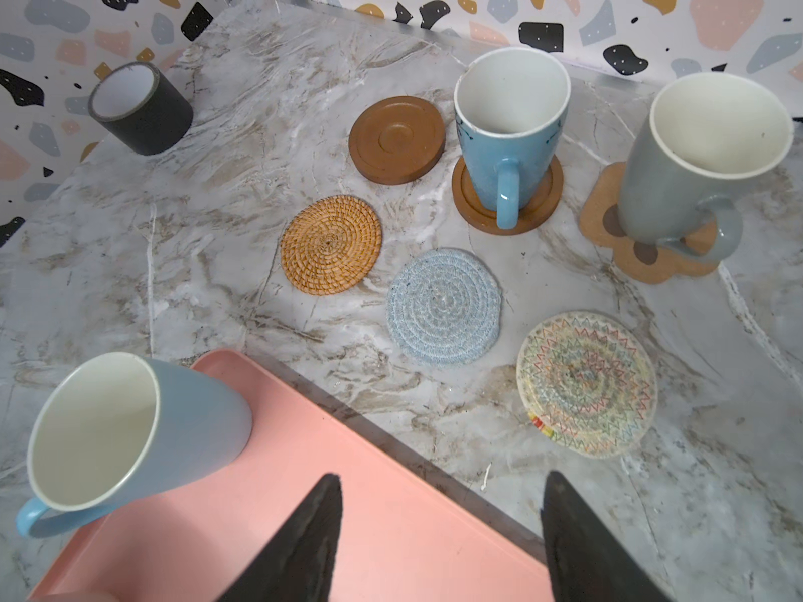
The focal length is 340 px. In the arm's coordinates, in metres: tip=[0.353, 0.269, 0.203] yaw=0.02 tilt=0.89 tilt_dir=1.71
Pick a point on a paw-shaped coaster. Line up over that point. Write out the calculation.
Paw-shaped coaster: pixel (641, 262)
Going straight down, the gripper lands at: (473, 468)
Gap right in the picture ≈ 0.153 m
Gap up in the picture ≈ 0.152 m
Picture right, in the arm's axes = (cos(yaw), sin(yaw)) = (cos(0.02), sin(0.02)) = (1.000, 0.020)
Picture up, in the arm's axes = (-sin(yaw), cos(yaw)) = (-0.020, 1.000)
Move = gap right × picture right + gap up × picture up = 0.153 × (1.000, 0.020) + 0.152 × (-0.020, 1.000) = (0.150, 0.155) m
Target = tip + move = (0.353, 0.269) + (0.150, 0.155) = (0.503, 0.424) m
Length of the move = √(0.150² + 0.155²) = 0.216 m
Lined up to begin with (within 0.02 m)? 0.216 ≥ 0.02, so no
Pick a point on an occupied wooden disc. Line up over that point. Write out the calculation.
Occupied wooden disc: pixel (545, 206)
Going straight down, the gripper lands at: (473, 468)
Gap right in the picture ≈ 0.078 m
Gap up in the picture ≈ 0.209 m
Picture right, in the arm's axes = (cos(yaw), sin(yaw)) = (cos(0.02), sin(0.02)) = (1.000, 0.020)
Picture up, in the arm's axes = (-sin(yaw), cos(yaw)) = (-0.020, 1.000)
Move = gap right × picture right + gap up × picture up = 0.078 × (1.000, 0.020) + 0.209 × (-0.020, 1.000) = (0.074, 0.211) m
Target = tip + move = (0.353, 0.269) + (0.074, 0.211) = (0.427, 0.480) m
Length of the move = √(0.074² + 0.211²) = 0.224 m
Lined up to begin with (within 0.02 m)? 0.224 ≥ 0.02, so no
